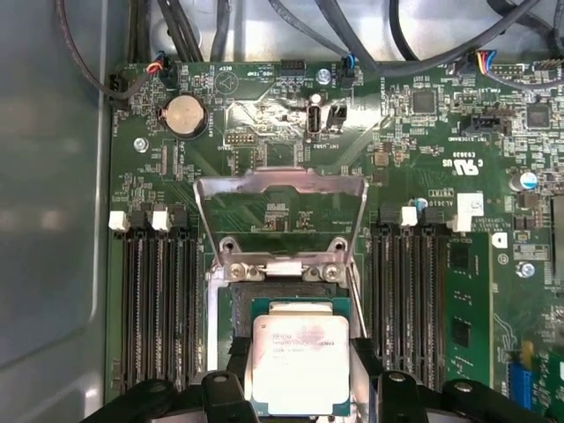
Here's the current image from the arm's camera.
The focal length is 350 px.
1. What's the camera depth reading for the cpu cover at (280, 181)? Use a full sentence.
The cpu cover at (280, 181) lies at roughly 0.178 m from the camera.
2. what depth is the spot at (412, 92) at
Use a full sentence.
The z-distance from the camera to the spot at (412, 92) is 0.179 m.
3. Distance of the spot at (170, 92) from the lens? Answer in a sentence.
The distance between the camera and the spot at (170, 92) comes out to 0.182 m.
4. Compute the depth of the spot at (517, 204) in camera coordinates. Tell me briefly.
The spot at (517, 204) sits 0.175 m from the camera.
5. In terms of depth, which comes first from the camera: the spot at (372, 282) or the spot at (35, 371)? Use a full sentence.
Between the spot at (372, 282) and the spot at (35, 371), the one that comes first in depth is the spot at (35, 371).
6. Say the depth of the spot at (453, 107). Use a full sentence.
The range from the camera to the spot at (453, 107) is 0.179 m.
